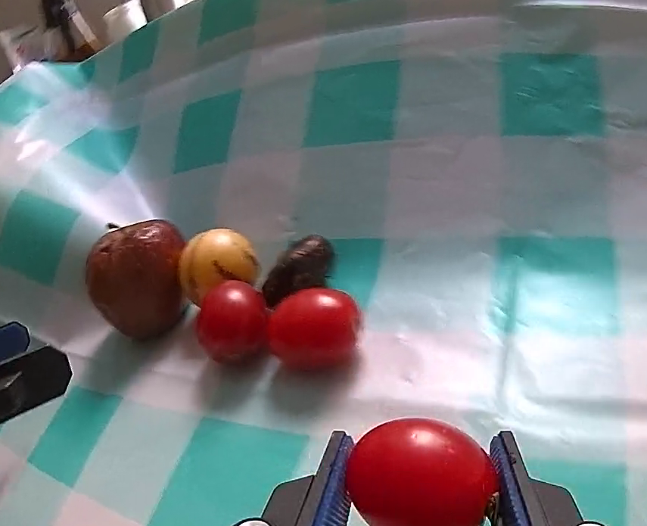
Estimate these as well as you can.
please estimate depth for the checked tabletop at 646,282
[1] 26.9 cm
[2] 16.6 cm

[2]

Depth check: which is nearer the camera, the red tomato at 421,485 or the spot at pixel 76,505?
[1] the spot at pixel 76,505
[2] the red tomato at 421,485

[2]

Along the camera's viewing axis, how much farther is the spot at pixel 110,204 than the spot at pixel 449,488?
[1] 23.5 cm
[2] 45.3 cm

[1]

Estimate depth: the spot at pixel 400,443.
[1] 2.8 cm
[2] 4.3 cm
[3] 9.9 cm
[4] 6.5 cm

[3]

The spot at pixel 439,255 — depth?
[1] 12.2 cm
[2] 22.0 cm
[3] 39.8 cm
[4] 71.9 cm

[2]

Distance, the red tomato at 421,485 to the spot at pixel 623,377?
[1] 18.3 cm
[2] 10.1 cm
[3] 33.1 cm
[4] 5.6 cm

[2]

depth of the spot at pixel 580,286
[1] 18.0 cm
[2] 8.2 cm

[1]

